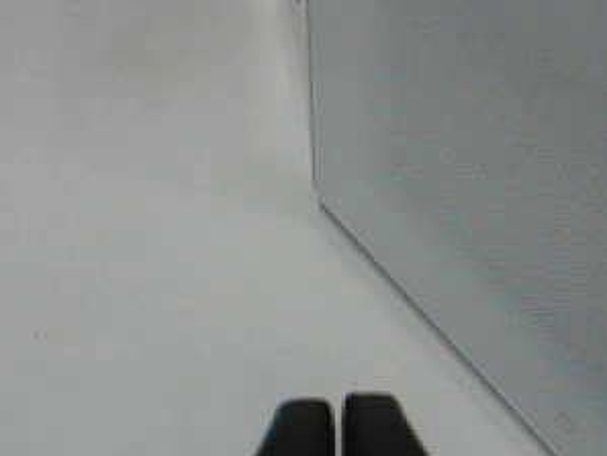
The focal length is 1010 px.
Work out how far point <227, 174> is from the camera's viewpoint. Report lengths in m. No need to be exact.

0.53 m.

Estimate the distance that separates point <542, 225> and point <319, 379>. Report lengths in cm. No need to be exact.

14 cm.

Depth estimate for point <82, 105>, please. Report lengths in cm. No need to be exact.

57 cm.

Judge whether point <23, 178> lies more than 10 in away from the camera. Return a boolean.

True

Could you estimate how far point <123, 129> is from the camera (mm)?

555 mm.

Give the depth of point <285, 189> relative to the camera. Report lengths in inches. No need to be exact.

21 in.

